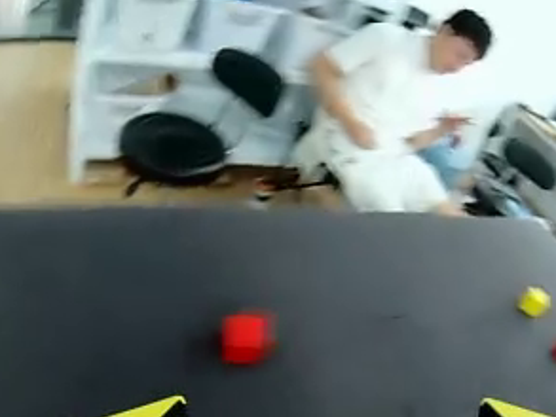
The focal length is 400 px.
Question: Would the red cube at 247,340 go between two walls 2 cm apart? (yes/no)
Answer: no

Question: Estimate the distance from the camera to the red cube at 247,340. In cm, please. Reply in plain English.
Answer: Relative to the camera, the red cube at 247,340 sits at a depth of 32.3 cm.

